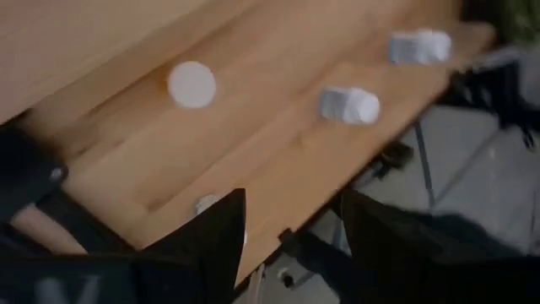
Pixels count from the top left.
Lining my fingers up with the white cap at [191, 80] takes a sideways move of 8.7 centimeters to the left.
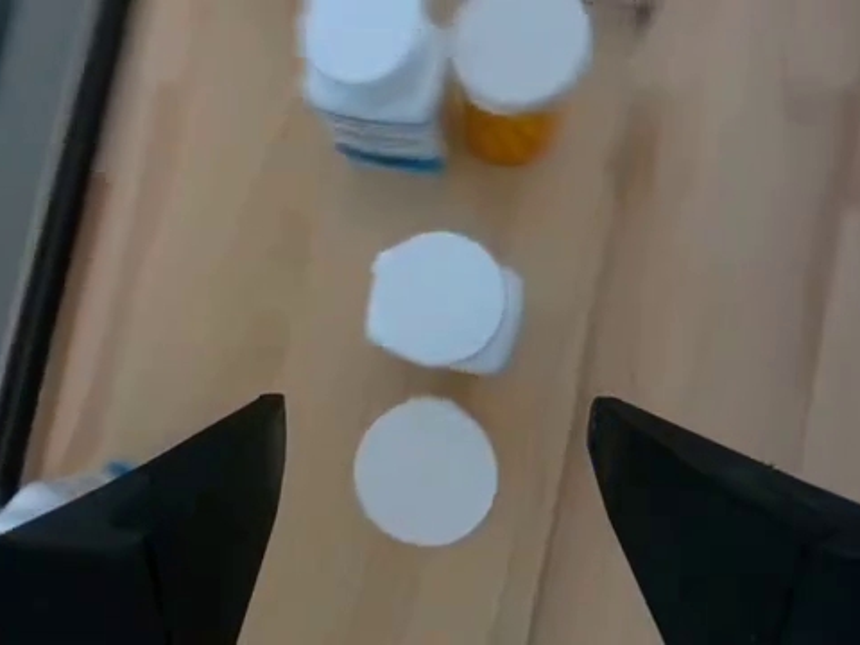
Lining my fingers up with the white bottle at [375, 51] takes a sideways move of 1.7 centimeters to the left.
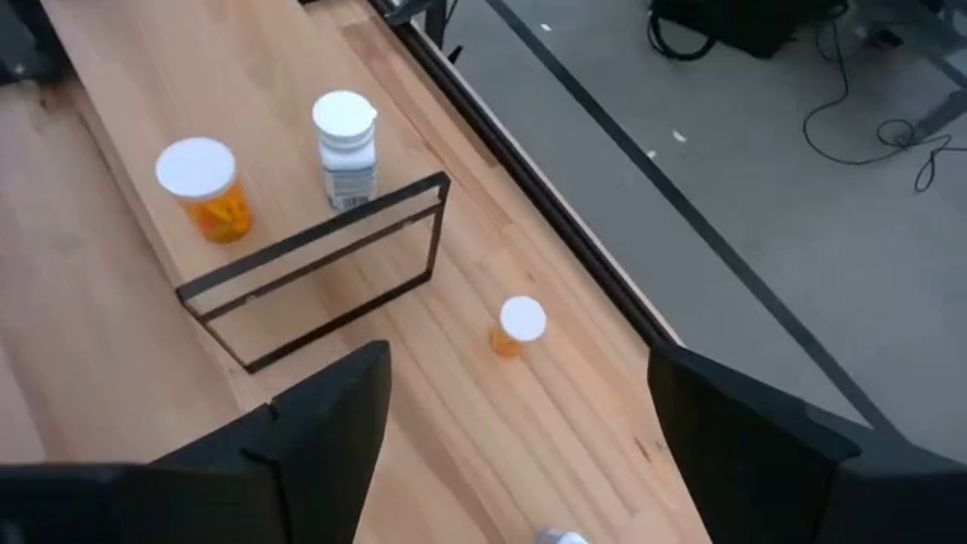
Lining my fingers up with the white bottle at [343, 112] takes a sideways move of 10.0 centimeters to the left.
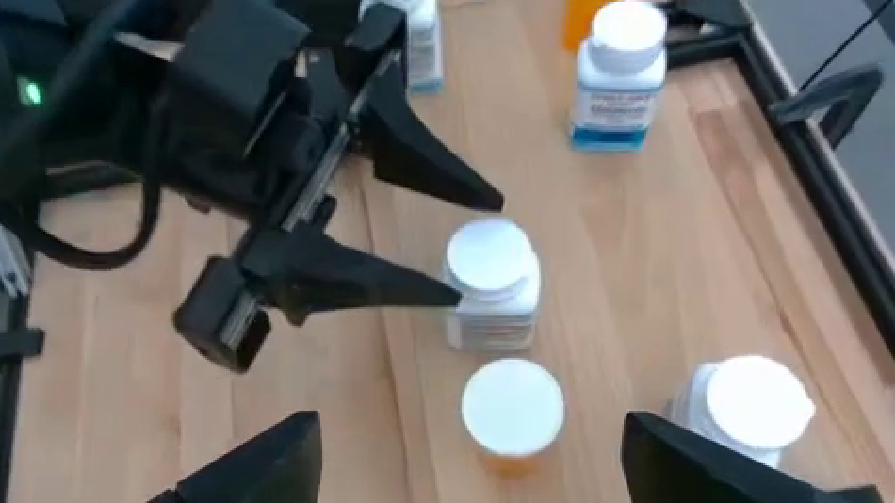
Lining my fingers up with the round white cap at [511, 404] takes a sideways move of 2.9 centimeters to the right.
